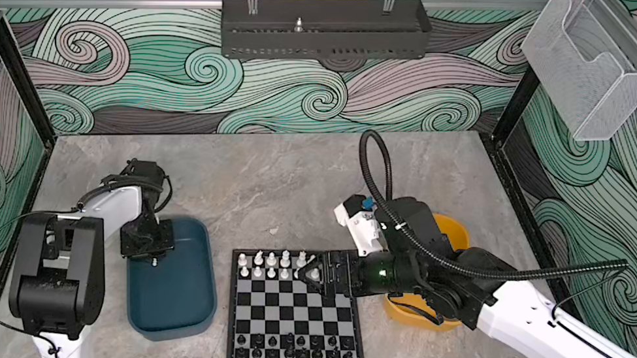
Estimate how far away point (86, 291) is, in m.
0.542
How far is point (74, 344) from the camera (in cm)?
56.6
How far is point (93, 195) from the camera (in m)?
0.657
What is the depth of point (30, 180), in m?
1.201
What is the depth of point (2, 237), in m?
1.073
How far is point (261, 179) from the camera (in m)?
1.164
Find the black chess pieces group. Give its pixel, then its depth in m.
(295, 347), 0.861 m
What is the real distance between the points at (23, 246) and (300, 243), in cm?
61.4
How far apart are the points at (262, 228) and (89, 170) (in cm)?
46.2
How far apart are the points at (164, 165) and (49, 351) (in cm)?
66.9
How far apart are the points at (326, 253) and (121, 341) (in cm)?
46.3
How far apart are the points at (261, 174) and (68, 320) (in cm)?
69.0
